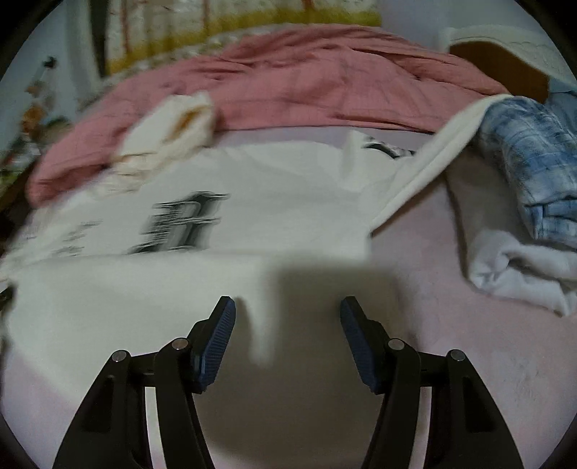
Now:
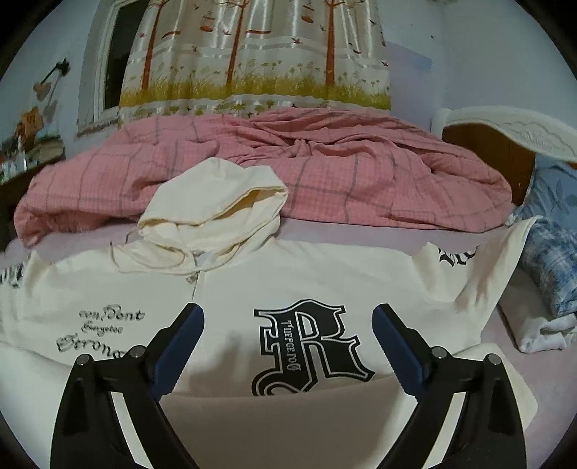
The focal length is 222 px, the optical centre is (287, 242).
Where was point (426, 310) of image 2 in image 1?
[310, 197]
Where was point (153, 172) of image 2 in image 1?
[127, 121]
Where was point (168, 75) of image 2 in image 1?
[145, 37]
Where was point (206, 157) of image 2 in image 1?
[167, 97]
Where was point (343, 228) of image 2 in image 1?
[279, 131]
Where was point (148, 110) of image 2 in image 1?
[134, 71]
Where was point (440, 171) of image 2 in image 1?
[426, 78]
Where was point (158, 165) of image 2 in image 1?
[132, 114]
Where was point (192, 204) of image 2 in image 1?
[152, 137]
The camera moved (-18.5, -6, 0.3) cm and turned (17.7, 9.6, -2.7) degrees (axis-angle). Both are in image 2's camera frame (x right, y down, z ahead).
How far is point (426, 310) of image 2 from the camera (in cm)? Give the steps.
In image 1: (310, 197)
Lens distortion: too large to triangulate
Estimated depth: about 22.6 cm
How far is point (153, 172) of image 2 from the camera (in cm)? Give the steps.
In image 1: (127, 121)
Lens distortion: too large to triangulate
Estimated depth: about 40.8 cm
